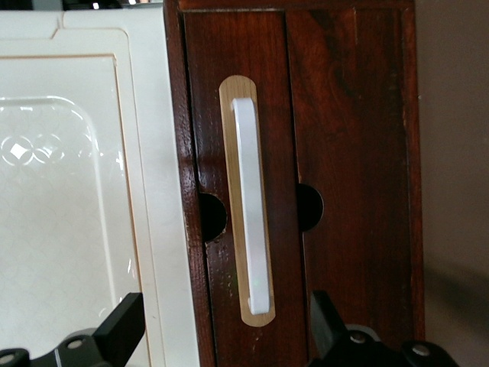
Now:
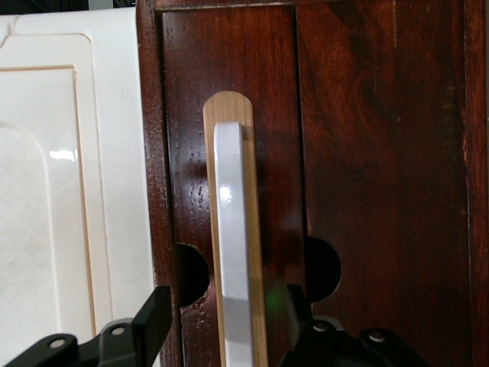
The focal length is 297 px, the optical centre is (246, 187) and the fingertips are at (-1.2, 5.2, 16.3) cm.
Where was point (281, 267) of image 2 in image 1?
[280, 207]
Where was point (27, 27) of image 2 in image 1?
[74, 22]
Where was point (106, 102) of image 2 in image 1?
[142, 84]
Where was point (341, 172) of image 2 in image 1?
[321, 135]
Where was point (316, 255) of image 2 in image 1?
[305, 197]
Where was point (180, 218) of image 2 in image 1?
[204, 173]
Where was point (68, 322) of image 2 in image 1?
[116, 258]
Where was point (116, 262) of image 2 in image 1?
[153, 209]
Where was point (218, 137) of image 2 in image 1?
[237, 108]
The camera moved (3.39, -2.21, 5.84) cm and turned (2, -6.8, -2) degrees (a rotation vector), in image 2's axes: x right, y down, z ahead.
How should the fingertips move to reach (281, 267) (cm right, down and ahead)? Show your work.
In image 1: (280, 207)
Lens distortion: small
Corrected for the turn = (280, 207) rotated by (-2, 6.8, 2) degrees = (316, 220)
Parallax in y = 220 - 267 = -47 px
Pixels from centre = 220 - 187 = 33 px
Depth = (focal length * move down - pixels from centre * move ahead) / parallax = (297 * (-2.21) - 33 * 5.84) / (-47) = (-656.37 - 192.72) / (-47) = -849.09 / (-47) = 18.1 cm
Right of the camera = (x - centre x) * depth / focal length = (281 - 246) * 18.1 / 297 = 2.1 cm
Down from the camera = (y - centre y) * depth / focal length = (267 - 187) * 18.1 / 297 = 4.9 cm
Offset = (right, down, depth) - fingertips = (2.1, 4.9, 18.1) - (-1.2, 5.2, 16.3) = (3.3, -0.3, 1.8) cm
If I closed now, would that point be between the fingertips? no
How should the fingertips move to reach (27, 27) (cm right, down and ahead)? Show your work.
In image 1: (74, 22)
Lens distortion: small
Corrected for the turn = (74, 22) rotated by (-2, 6.8, 2) degrees = (126, 39)
Parallax in x = 126 - 27 = 99 px
Pixels from centre = 126 - 246 = -120 px
Depth = (focal length * move right - pixels from centre * move ahead) / parallax = (297 * 3.39 - (-120) * 5.84) / 99 = (1006.83 - (-700.8)) / 99 = 1707.63 / 99 = 17.2 cm
Right of the camera = (x - centre x) * depth / focal length = (27 - 246) * 17.2 / 297 = -12.7 cm
Down from the camera = (y - centre y) * depth / focal length = (27 - 187) * 17.2 / 297 = -9.3 cm
Offset = (right, down, depth) - fingertips = (-12.7, -9.3, 17.2) - (-1.2, 5.2, 16.3) = (-11.5, -14.5, 0.9) cm
If I closed now, would that point be between the fingertips? no
